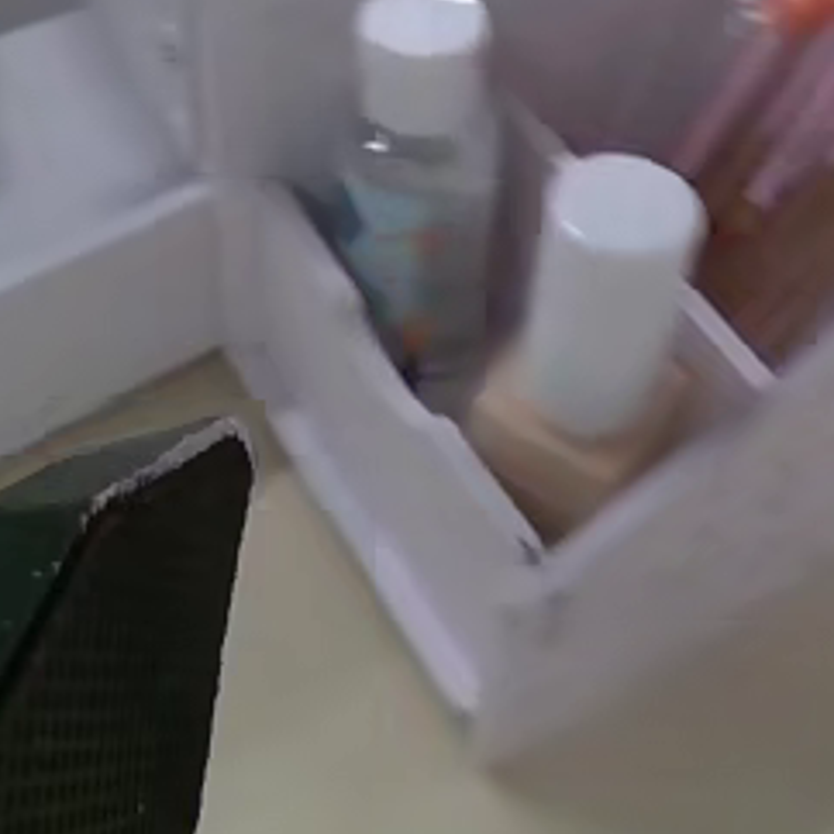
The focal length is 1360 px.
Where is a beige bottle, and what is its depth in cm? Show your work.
Pixel: (577, 411)
Edges: (526, 325), (688, 382)
Size in pixels = √((688 − 526)² + (382 − 325)²) = 172 px
True size ≈ 3.0 cm
Distance from the camera = focal length × true size / size in pixels = 1360 × 3.0 / 172 = 23.7 cm
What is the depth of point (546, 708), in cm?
26.6
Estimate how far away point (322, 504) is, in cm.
30.7
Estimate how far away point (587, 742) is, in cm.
28.1
